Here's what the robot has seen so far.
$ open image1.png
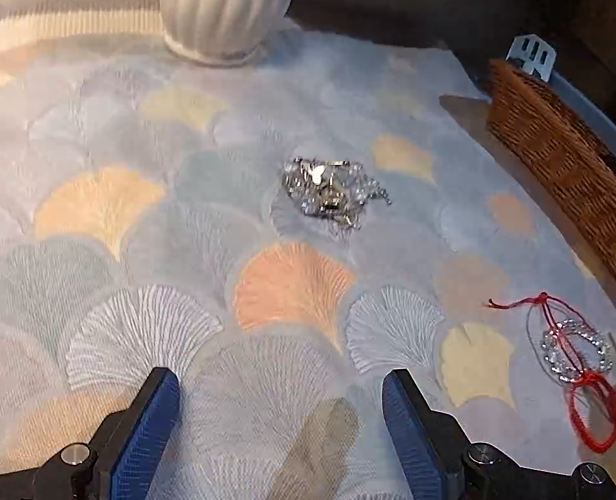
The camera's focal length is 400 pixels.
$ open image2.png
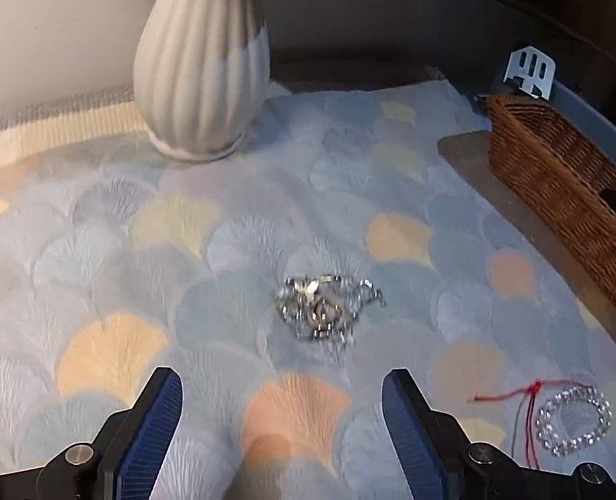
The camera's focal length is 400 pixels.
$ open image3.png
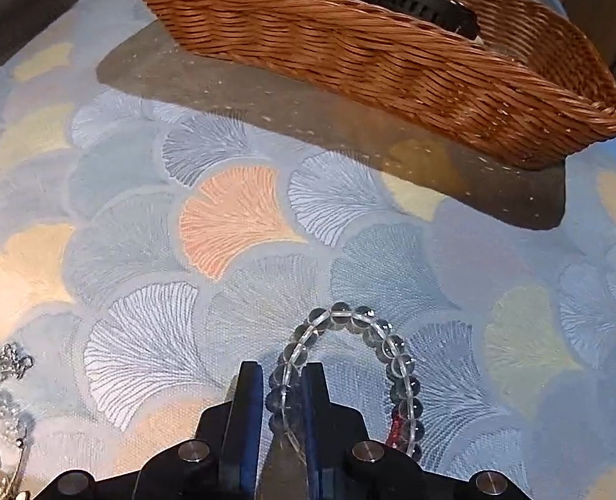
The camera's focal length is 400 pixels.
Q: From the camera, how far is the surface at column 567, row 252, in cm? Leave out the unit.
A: 17.1
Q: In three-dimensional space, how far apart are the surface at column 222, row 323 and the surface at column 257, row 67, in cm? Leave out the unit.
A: 15.8
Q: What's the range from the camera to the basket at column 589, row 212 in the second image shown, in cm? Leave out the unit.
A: 26.9
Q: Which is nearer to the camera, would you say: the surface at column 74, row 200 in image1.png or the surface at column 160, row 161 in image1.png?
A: surface at column 74, row 200 in image1.png
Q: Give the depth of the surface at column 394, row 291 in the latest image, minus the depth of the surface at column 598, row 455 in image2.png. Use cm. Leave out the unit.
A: -3.1
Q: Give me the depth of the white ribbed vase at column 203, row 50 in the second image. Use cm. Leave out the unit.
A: 20.1
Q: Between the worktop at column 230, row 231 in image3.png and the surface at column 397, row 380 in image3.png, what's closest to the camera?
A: surface at column 397, row 380 in image3.png
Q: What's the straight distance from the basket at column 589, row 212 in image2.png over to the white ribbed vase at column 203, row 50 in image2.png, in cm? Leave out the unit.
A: 31.1
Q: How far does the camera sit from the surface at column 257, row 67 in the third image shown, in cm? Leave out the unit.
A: 21.8
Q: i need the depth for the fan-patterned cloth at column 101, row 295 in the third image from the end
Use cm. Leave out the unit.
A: 12.9
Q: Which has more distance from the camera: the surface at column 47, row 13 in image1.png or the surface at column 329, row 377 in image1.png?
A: surface at column 47, row 13 in image1.png
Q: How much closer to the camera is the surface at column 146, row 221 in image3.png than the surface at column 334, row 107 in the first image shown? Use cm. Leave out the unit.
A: 11.4
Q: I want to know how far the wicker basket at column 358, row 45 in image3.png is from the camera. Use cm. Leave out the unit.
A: 16.6
